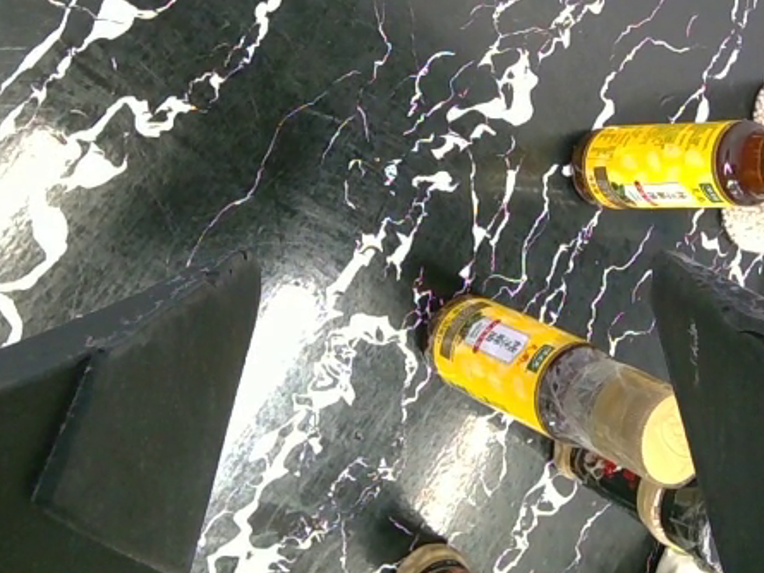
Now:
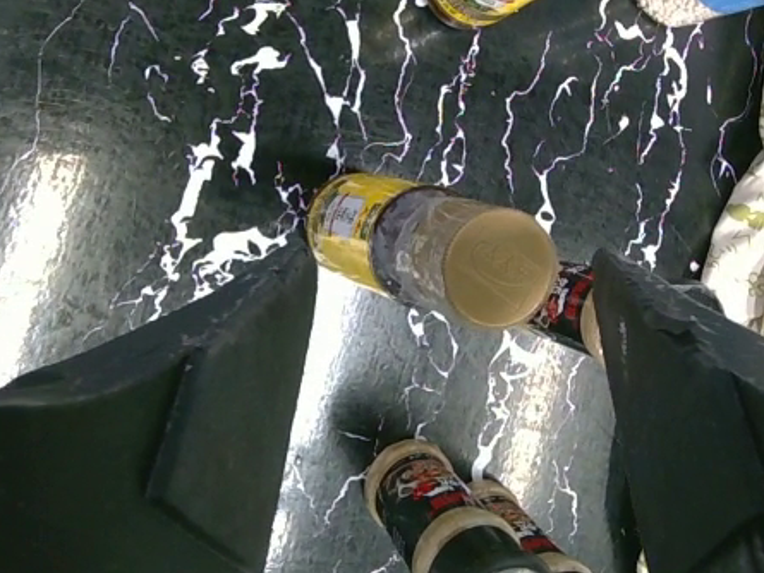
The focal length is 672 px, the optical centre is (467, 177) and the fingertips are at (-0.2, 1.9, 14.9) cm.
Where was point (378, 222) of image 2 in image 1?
[553, 363]
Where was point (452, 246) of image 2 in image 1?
[653, 414]
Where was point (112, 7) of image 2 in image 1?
[344, 104]
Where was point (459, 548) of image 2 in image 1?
out of view
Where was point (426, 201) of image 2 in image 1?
[602, 360]
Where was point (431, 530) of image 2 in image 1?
out of view
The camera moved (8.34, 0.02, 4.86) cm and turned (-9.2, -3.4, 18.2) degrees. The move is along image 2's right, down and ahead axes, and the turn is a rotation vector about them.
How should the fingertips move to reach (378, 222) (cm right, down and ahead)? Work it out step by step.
Same point in image 1: (553, 363)
Lens distortion: small
With the camera's turn undone = (553, 363) rotated by (9.2, 3.4, -18.2) degrees = (627, 213)
Disparity in x = 627 - 378 = 249 px
Pixels from centre = 627 - 467 = 160 px
Depth = (focal length · move right - pixels from centre · move ahead) / disparity = (672 · 8.34 - 160 · 4.86) / 249 = (5604.48 - 777.6) / 249 = 4826.88 / 249 = 19.4 cm
Right of the camera = (x - centre x) · depth / focal length = (378 - 467) · 19.4 / 672 = -2.6 cm
Down from the camera = (y - centre y) · depth / focal length = (222 - 177) · 19.4 / 672 = 1.3 cm
Offset = (right, down, depth) - fingertips = (-2.6, 1.3, 19.4) - (-0.2, 1.9, 14.9) = (-2.4, -0.6, 4.5) cm
Between the fingers? no
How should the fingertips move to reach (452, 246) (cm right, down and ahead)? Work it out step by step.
Same point in image 1: (653, 414)
Lens distortion: small
With the camera's turn undone = (653, 414) rotated by (9.2, 3.4, -18.2) degrees = (736, 230)
Disparity in x = 736 - 452 = 284 px
Pixels from centre = 736 - 467 = 269 px
Depth = (focal length · move right - pixels from centre · move ahead) / disparity = (672 · 8.34 - 269 · 4.86) / 284 = (5604.48 - 1307.34) / 284 = 4297.14 / 284 = 15.1 cm
Right of the camera = (x - centre x) · depth / focal length = (452 - 467) · 15.1 / 672 = -0.3 cm
Down from the camera = (y - centre y) · depth / focal length = (246 - 177) · 15.1 / 672 = 1.6 cm
Offset = (right, down, depth) - fingertips = (-0.3, 1.6, 15.1) - (-0.2, 1.9, 14.9) = (-0.1, -0.3, 0.2) cm
Between the fingers? yes
